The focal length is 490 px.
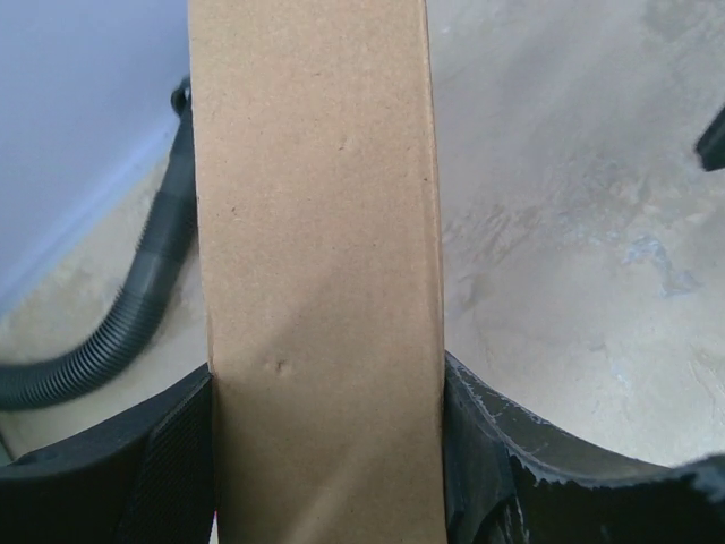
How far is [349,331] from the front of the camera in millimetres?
115

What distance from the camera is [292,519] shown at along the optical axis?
0.375 ft

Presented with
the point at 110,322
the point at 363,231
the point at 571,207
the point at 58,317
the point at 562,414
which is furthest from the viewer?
the point at 58,317

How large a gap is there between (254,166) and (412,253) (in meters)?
0.044

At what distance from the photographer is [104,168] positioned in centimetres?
53.5

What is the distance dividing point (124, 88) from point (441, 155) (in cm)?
32.7

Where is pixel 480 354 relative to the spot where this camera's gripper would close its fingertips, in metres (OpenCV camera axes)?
(0.104, 0.042, 0.249)

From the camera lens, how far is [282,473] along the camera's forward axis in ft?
0.375

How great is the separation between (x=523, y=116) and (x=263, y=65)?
0.374 metres

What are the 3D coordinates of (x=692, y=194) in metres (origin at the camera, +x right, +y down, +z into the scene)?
(0.265, -0.062, 0.386)

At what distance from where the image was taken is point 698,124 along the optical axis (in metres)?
0.399

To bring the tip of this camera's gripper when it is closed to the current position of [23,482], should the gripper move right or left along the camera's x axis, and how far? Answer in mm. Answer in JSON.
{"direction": "left", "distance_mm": 29}

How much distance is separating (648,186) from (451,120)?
178 mm

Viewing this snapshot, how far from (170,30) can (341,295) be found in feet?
1.584

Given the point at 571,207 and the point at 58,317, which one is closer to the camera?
the point at 571,207

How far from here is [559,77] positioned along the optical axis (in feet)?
1.447

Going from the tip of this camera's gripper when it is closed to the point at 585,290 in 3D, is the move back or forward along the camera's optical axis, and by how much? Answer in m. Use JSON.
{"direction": "forward", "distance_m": 0.240}

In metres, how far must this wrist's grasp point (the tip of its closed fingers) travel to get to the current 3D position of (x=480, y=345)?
0.274

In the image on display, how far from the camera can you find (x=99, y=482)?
0.067 metres

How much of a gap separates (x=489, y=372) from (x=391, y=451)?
11.71 inches

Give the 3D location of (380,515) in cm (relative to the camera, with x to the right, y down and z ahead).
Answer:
(0.4, 5.6, 11.2)

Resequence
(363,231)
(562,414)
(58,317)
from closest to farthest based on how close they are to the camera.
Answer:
(363,231)
(562,414)
(58,317)

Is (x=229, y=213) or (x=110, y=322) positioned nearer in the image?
(x=229, y=213)

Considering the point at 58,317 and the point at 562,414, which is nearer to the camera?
the point at 562,414

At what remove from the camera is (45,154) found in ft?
1.580

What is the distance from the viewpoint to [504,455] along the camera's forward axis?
0.258ft

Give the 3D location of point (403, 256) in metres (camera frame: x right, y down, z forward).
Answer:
(0.010, -0.004, 0.115)
